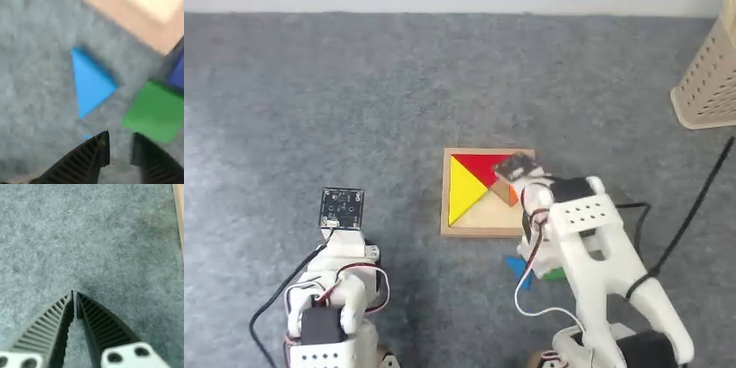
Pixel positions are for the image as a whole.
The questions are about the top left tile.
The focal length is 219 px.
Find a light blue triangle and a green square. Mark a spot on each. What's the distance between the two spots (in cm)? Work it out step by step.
Light blue triangle: pixel (91, 82), depth ≈ 13.0 cm
Green square: pixel (159, 111), depth ≈ 14.2 cm
Offset across the image ≈ 4.6 cm
Depth offset = 14.2 - 13.0 = 1.2 cm
Straight-line distance = √(offset across the image² + depth offset²) = √(4.6² + 1.2²) = 4.8 cm
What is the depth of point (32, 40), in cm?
12.9
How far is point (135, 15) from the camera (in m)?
0.112
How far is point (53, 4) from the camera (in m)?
0.118
